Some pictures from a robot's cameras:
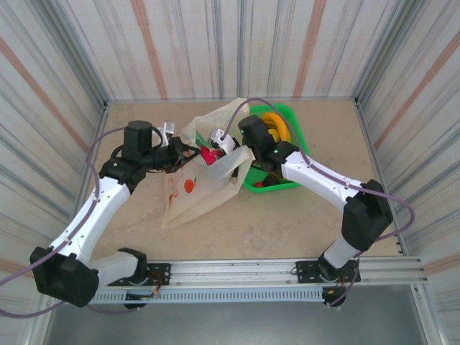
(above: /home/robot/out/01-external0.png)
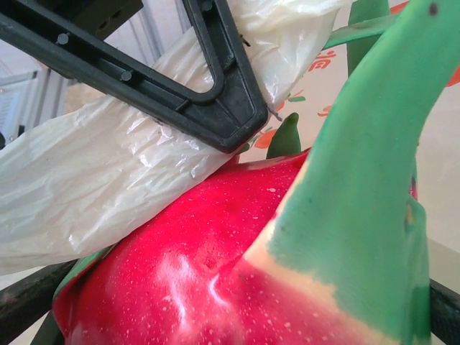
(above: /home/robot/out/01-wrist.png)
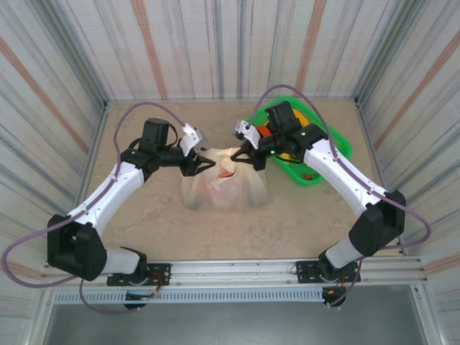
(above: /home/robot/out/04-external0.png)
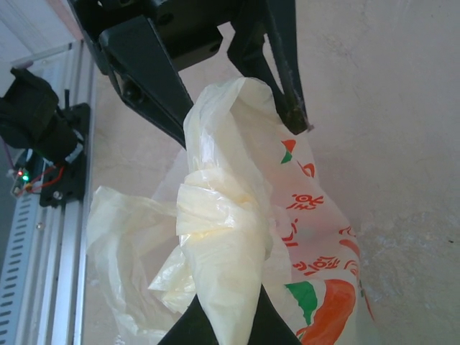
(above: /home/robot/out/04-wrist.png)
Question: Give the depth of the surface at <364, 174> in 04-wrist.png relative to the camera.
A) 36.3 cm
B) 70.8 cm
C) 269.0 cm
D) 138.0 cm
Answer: A

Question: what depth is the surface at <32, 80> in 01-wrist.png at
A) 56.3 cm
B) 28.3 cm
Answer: A

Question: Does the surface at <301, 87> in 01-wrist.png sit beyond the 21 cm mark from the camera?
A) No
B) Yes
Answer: B

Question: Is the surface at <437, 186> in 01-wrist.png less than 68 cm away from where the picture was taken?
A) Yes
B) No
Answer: A

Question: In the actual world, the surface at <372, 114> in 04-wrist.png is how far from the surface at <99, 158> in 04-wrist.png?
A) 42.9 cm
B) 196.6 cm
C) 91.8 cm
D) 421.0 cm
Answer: A

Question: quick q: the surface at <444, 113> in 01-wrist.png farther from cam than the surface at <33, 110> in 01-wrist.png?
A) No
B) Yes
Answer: A

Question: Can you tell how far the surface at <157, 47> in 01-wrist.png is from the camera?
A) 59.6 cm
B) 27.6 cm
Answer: A

